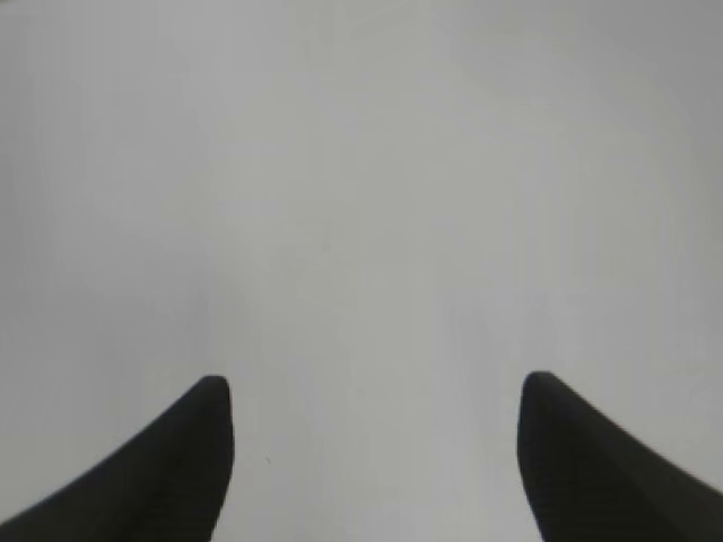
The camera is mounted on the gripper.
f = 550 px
Give me the range from the camera to the spot at pixel (573, 206).
252 millimetres.
What depth does the camera see the spot at pixel (523, 235) at?
254 millimetres.
What's the range from the camera to the spot at pixel (247, 451)?
261 millimetres.
